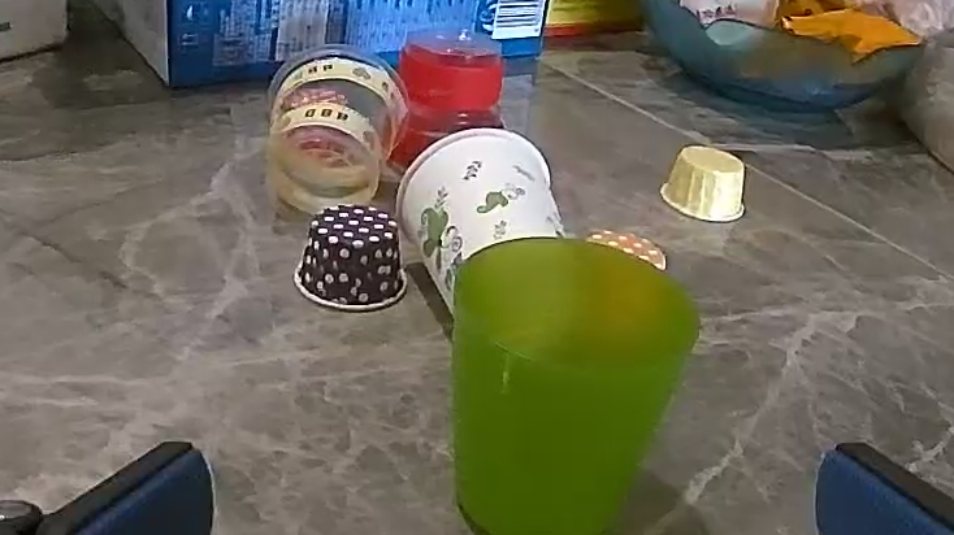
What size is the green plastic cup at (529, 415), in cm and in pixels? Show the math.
Real size ≈ 10.0 cm
Opposite edges: (481, 529), (603, 246)
Size in pixels = √((603 - 481)² + (529 - 246)²) = 308 px
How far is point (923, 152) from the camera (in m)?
0.720
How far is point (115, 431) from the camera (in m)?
0.323
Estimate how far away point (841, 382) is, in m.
0.422
